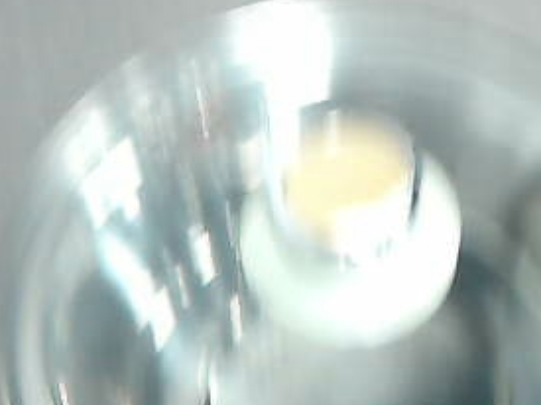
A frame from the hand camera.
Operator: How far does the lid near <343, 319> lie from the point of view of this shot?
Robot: ~27.2 cm
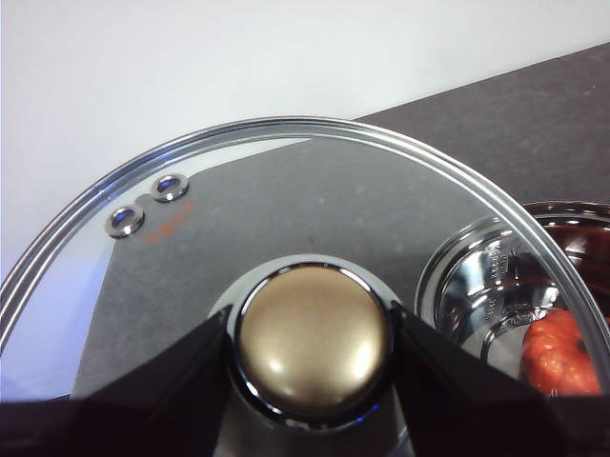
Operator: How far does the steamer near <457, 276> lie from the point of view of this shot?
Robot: ~38.7 cm
